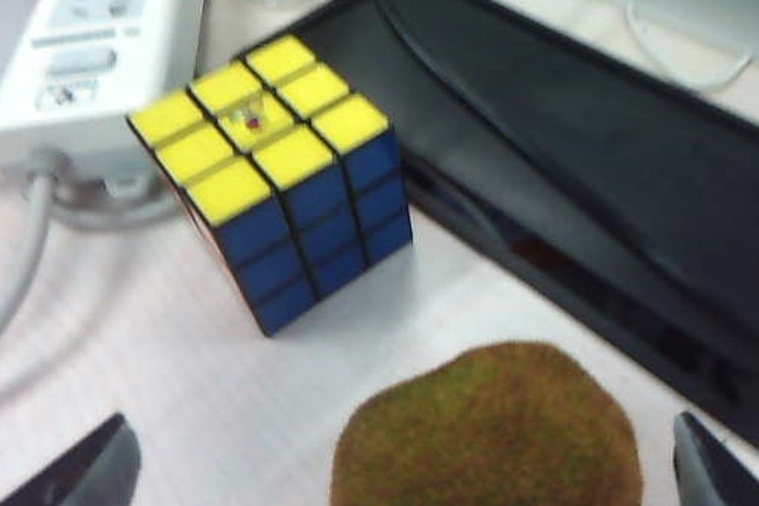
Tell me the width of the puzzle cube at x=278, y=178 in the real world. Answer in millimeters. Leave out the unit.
57
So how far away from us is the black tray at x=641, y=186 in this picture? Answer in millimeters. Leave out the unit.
240
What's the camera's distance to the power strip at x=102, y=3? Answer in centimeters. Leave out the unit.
26.8
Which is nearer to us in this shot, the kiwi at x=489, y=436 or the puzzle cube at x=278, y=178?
kiwi
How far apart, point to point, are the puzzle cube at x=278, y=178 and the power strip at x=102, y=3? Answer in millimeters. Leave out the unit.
140
